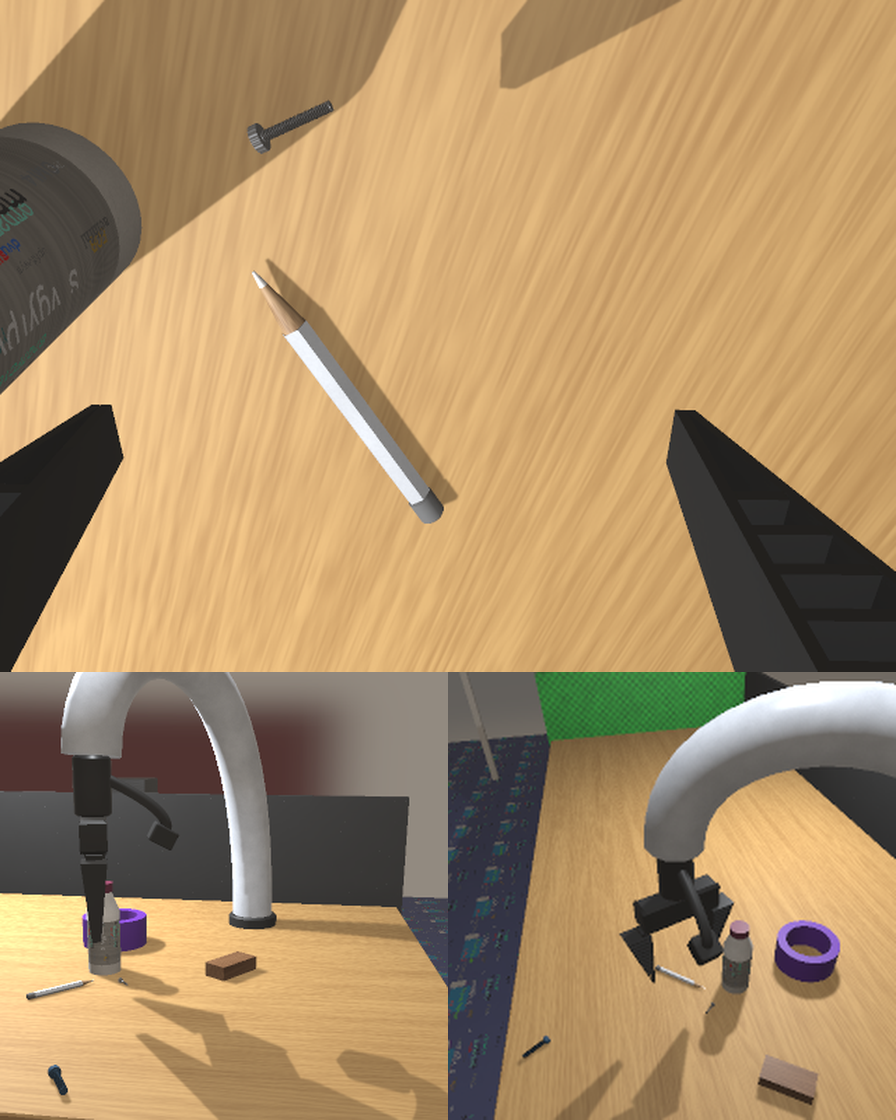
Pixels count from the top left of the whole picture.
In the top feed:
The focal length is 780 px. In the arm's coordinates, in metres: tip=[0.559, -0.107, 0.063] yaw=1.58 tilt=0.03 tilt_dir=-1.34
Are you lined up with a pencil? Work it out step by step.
Pencil: at (352, 405)
Spot straight below the gripper: (425, 245)
Offset right in the image ≈ -0.020 m
Offset up in the image ≈ -0.047 m
Image right, in the arm's axes = (cos(yaw), sin(yaw)) = (cos(1.58), sin(1.58)) = (-0.009, 1.000)
Image up, in the arm's axes = (-sin(yaw), cos(yaw)) = (-1.000, -0.009)
Move = offset right · image right + offset up · image up = -0.020 · (-0.009, 1.000) + (-0.047) · (-1.000, -0.009) = (0.047, -0.020) m
Goal = tip + move = (0.559, -0.107) + (0.047, -0.020) = (0.606, -0.127) m
Length of the move = √(0.047² + (-0.020)²) = 0.051 m
Lined up (within 0.02 m)? 0.051 ≥ 0.02, so no
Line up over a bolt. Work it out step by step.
Bolt: at (287, 125)
Spot straight below the gripper: (425, 245)
Offset right in the image ≈ -0.033 m
Offset up in the image ≈ 0.032 m
Image right, in the arm's axes = (cos(yaw), sin(yaw)) = (cos(1.58), sin(1.58)) = (-0.009, 1.000)
Image up, in the arm's axes = (-sin(yaw), cos(yaw)) = (-1.000, -0.009)
Move = offset right · image right + offset up · image up = -0.033 · (-0.009, 1.000) + 0.032 · (-1.000, -0.009) = (-0.032, -0.033) m
Goal = tip + move = (0.559, -0.107) + (-0.032, -0.033) = (0.527, -0.140) m
Length of the move = √((-0.032)² + (-0.033)²) = 0.046 m
Lined up to begin with (within 0.02 m)? 0.046 ≥ 0.02, so no
